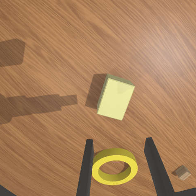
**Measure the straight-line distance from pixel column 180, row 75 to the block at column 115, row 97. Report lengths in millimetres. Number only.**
144

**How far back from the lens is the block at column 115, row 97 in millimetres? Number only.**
219

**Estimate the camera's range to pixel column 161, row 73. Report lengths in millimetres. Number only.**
246

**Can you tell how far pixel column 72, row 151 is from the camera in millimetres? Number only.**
308

